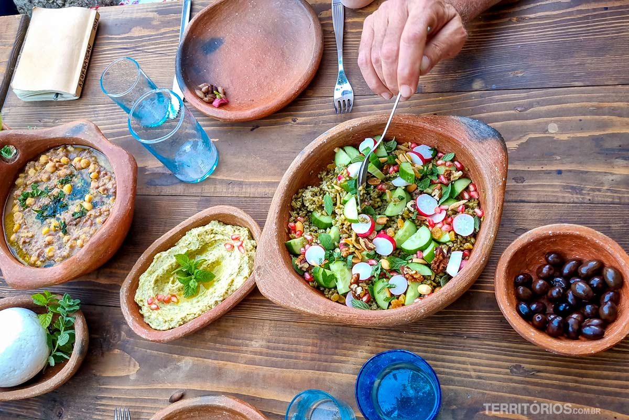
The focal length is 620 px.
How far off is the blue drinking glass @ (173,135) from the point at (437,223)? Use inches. 13.5
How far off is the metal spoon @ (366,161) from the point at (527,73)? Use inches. 9.5
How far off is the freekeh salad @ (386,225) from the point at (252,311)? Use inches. 7.7
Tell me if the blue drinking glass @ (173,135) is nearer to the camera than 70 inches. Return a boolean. True
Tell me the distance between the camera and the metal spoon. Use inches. 27.7
